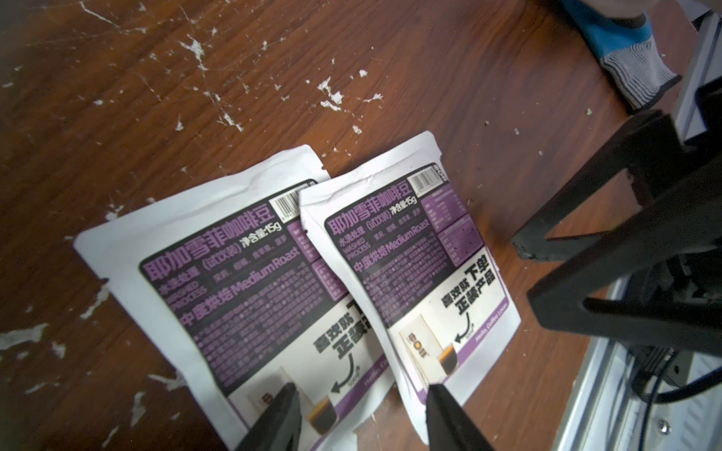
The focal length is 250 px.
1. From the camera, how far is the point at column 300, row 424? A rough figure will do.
Approximately 9 centimetres.
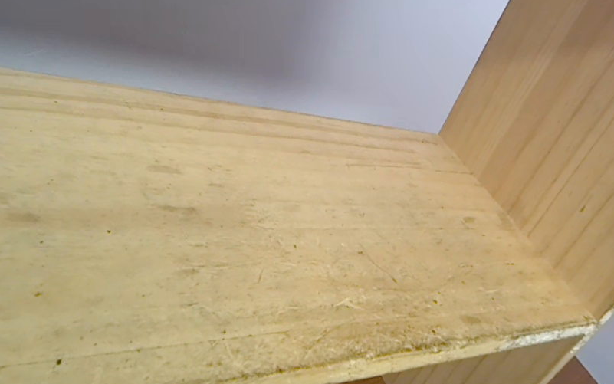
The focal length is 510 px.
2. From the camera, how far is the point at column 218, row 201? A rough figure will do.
Approximately 27 centimetres.
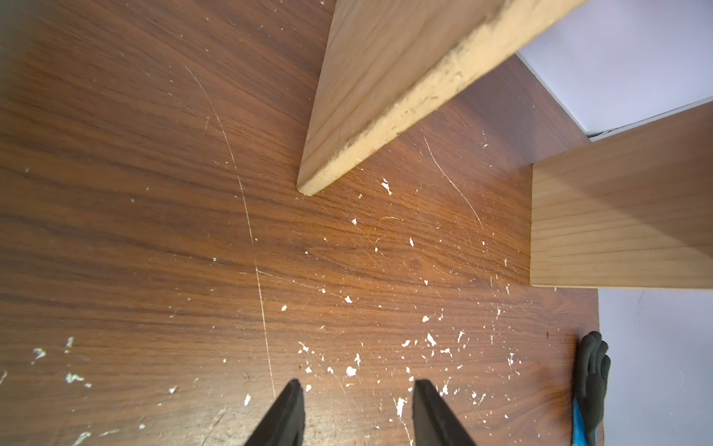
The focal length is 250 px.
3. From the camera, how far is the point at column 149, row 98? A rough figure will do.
Approximately 16 centimetres.
